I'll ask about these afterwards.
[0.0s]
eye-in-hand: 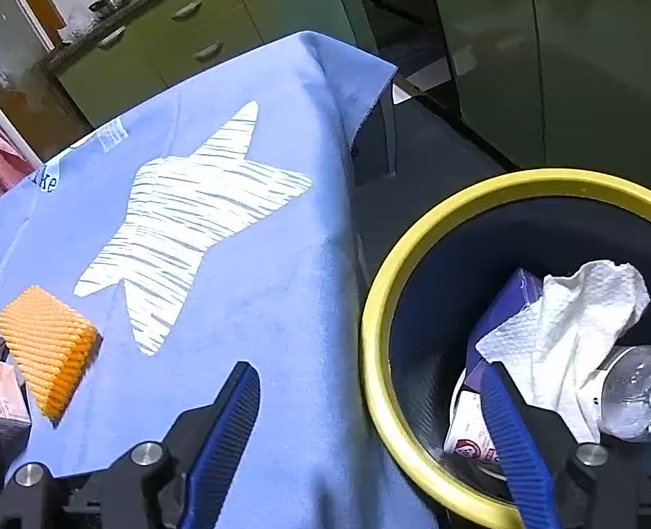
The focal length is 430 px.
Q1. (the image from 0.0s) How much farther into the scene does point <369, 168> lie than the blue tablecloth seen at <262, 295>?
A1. 13.3 inches

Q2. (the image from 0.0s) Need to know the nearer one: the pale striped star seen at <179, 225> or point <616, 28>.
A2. the pale striped star seen at <179, 225>

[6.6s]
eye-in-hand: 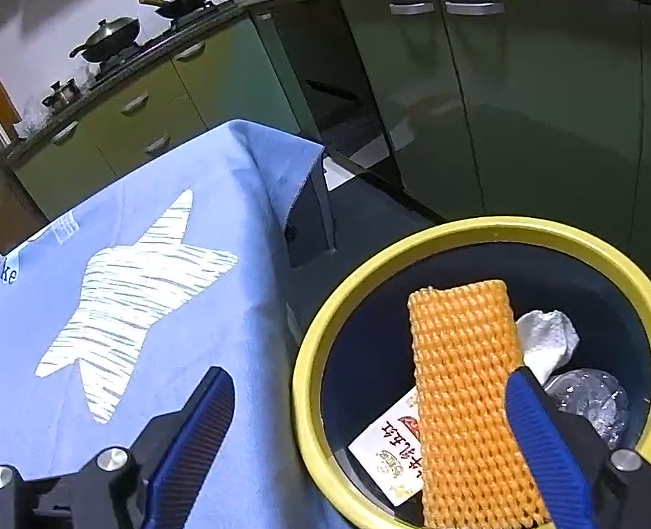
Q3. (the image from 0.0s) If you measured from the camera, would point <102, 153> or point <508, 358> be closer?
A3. point <508, 358>

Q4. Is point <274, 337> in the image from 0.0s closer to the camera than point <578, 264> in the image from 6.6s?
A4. yes

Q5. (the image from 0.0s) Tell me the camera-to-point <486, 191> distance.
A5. 10.5 inches

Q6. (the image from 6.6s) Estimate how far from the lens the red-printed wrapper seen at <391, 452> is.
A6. 9.2 inches

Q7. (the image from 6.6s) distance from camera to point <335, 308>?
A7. 11.3 inches

